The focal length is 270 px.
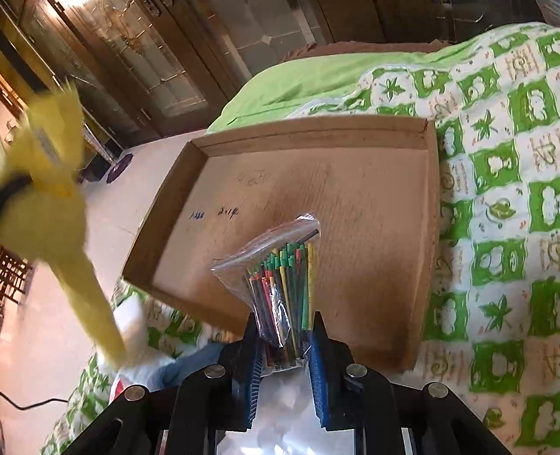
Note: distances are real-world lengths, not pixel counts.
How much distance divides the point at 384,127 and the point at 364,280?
0.15 metres

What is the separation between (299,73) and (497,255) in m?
0.39

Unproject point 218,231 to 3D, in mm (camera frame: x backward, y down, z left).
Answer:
(-263, 3, 61)

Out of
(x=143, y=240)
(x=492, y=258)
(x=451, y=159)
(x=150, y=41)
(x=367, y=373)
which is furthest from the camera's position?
(x=150, y=41)

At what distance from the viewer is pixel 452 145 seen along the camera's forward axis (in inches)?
8.71

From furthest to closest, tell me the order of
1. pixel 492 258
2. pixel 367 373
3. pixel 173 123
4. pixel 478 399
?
pixel 173 123 > pixel 492 258 > pixel 478 399 > pixel 367 373

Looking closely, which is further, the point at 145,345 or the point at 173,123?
the point at 173,123

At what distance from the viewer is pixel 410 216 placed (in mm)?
197

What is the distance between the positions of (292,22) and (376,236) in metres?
1.08

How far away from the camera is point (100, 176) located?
2.21m

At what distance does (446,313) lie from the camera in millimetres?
174

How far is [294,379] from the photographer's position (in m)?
0.17

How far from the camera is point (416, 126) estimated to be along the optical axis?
0.22 m

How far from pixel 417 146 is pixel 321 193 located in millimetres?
107

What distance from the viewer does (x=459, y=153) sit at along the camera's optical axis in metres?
0.21

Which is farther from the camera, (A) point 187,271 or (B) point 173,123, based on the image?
(B) point 173,123

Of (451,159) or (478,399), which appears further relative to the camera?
(451,159)

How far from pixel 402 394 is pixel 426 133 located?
0.23 meters

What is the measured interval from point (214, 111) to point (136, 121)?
0.81m

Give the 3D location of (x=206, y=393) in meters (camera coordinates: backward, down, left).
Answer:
(-0.063, 0.046, 0.021)

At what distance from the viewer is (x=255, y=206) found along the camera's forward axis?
0.26 m

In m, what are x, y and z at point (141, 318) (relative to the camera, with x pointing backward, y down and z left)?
(-0.248, 0.093, 0.148)

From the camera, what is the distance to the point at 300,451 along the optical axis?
0.458ft
